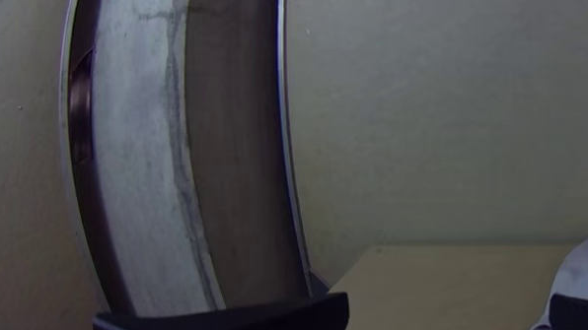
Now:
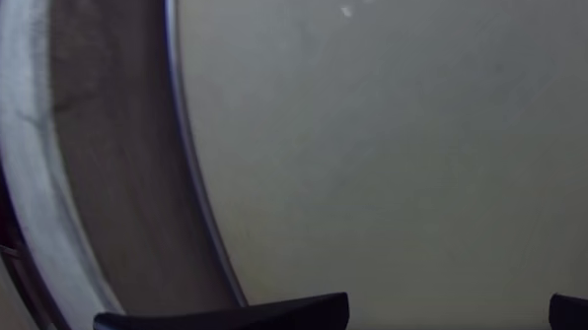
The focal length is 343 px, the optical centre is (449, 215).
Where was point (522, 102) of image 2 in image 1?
[540, 22]
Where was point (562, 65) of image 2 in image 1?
out of view
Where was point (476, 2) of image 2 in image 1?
out of view
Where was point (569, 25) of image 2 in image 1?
out of view
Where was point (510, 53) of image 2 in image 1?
out of view
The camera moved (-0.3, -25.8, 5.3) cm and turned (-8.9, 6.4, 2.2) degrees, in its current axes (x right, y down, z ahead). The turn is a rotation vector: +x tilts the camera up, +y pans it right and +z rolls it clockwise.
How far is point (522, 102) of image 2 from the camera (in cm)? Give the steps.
Same point in image 1: (540, 22)
Lens distortion: too large to triangulate
Depth ≈ 38.4 cm
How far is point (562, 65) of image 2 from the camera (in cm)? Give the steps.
Same point in image 1: out of view, so can't triangulate
Depth ≈ 36.2 cm
